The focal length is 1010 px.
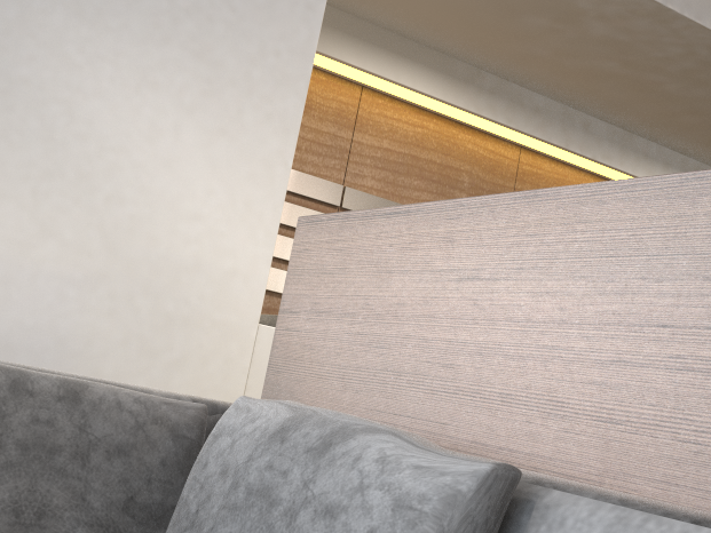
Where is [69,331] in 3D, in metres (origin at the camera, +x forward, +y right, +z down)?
(2.33, -0.65, 0.15)

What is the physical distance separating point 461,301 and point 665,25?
2430 millimetres

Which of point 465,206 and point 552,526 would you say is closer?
point 552,526

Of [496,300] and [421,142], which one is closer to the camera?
[496,300]

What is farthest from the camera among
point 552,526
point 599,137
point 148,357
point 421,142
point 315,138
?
point 599,137

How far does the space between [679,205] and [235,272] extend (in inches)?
59.3

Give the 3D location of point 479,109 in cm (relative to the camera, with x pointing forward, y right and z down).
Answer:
(437, 54, -69)

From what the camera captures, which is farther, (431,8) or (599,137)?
(599,137)

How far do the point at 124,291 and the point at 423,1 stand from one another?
1902 mm

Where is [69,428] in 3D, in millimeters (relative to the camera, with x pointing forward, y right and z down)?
(1496, -415, 233)

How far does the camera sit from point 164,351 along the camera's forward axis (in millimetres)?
2450

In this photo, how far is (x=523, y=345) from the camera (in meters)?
1.39

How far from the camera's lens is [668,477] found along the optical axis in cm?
114

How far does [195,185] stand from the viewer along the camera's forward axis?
2494 millimetres

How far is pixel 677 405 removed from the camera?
1.15m

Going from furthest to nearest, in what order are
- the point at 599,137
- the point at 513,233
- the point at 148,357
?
the point at 599,137 → the point at 148,357 → the point at 513,233

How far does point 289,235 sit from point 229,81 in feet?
5.17

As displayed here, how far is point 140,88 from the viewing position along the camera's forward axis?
2422 millimetres

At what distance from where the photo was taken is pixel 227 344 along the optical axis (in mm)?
2537

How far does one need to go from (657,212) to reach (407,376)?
0.52m

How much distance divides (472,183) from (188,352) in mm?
2370

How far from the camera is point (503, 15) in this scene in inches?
148

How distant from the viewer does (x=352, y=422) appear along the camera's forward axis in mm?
1293
